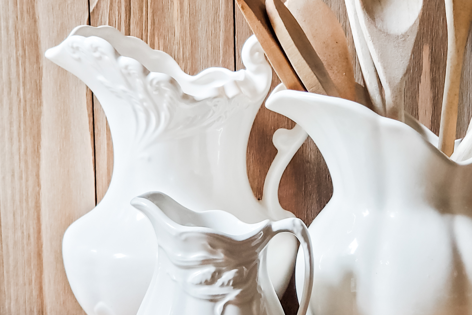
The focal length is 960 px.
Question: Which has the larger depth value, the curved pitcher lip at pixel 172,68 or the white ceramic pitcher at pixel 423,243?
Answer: The curved pitcher lip

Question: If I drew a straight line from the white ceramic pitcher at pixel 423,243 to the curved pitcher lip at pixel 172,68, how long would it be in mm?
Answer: 228 millimeters

